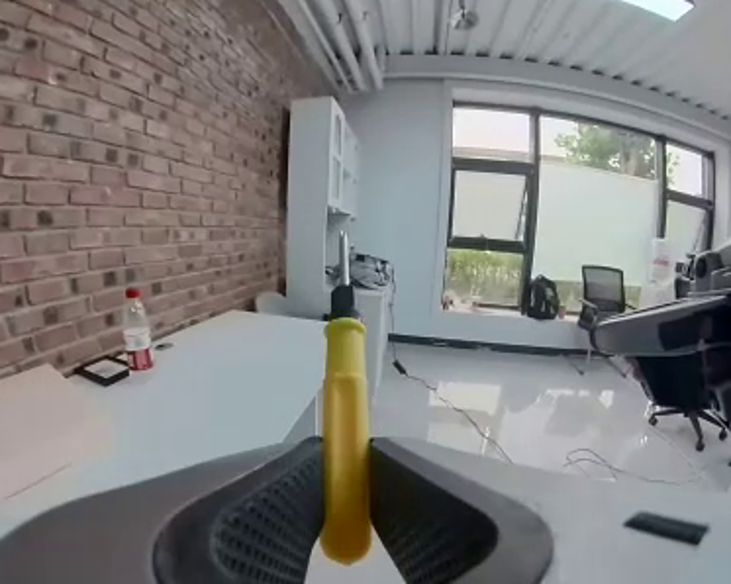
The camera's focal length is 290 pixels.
If I drew a straight line from the screwdriver at column 343, row 428 to the spot at pixel column 210, row 49, how long would it be? Answer in a sentence.
Answer:
The segment joining the screwdriver at column 343, row 428 and the spot at pixel column 210, row 49 has a length of 1.44 m.
What's the camera depth reading for the spot at pixel column 373, row 345? Answer in a sentence.
Answer:
The range from the camera to the spot at pixel column 373, row 345 is 1.74 m.
How far away does the spot at pixel column 575, row 408 sit from the point where this was shot? Answer in a sentence.
Answer:
The depth of the spot at pixel column 575, row 408 is 1.87 m.
How far into the scene is the spot at pixel column 551, row 294, counting from the camera? Answer in a sentence.
Answer:
The image puts the spot at pixel column 551, row 294 at a depth of 2.87 m.
From the spot at pixel column 604, row 267, how far is the spot at pixel column 385, row 65? Answer in a sentence.
Answer:
Going straight from the spot at pixel column 604, row 267 to the spot at pixel column 385, row 65 covers 3.03 m.
What's the distance to the screwdriver at column 343, row 428 from the camera position? Answer in a sentence.
Answer:
In this image, the depth of the screwdriver at column 343, row 428 is roughly 0.10 m.
